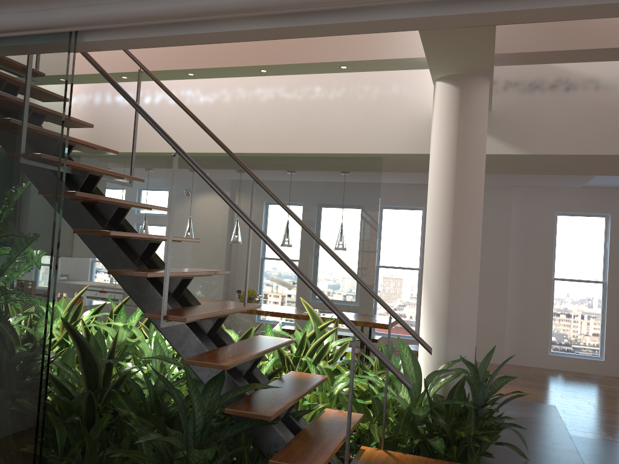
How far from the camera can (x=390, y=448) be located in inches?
110

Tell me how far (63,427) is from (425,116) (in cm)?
306

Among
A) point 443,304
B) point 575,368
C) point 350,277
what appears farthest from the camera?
point 575,368

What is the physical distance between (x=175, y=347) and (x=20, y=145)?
3.53 ft

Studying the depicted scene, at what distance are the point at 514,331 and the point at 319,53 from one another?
616 cm

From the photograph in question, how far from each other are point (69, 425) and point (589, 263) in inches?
298

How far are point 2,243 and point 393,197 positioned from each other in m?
7.16

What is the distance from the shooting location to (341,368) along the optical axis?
350 centimetres

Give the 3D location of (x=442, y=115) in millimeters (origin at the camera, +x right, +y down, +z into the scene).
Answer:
(786, -689, 3160)

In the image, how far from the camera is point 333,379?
3.33m

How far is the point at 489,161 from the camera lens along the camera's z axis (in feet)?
13.5

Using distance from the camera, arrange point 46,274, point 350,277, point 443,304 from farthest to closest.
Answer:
1. point 350,277
2. point 443,304
3. point 46,274

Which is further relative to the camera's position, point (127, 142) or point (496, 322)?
point (496, 322)

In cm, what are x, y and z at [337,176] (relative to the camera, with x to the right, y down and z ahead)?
(22, -45, 432)

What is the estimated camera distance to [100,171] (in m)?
2.80

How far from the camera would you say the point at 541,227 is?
26.5ft

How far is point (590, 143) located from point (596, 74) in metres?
0.47

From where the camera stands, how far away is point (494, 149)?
382 cm

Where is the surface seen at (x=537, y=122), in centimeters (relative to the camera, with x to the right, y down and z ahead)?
(159, -76, 374)

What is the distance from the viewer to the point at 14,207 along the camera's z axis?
2.15m

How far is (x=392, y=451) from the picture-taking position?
263 cm

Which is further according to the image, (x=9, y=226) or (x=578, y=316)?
(x=578, y=316)

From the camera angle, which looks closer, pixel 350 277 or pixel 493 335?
pixel 350 277
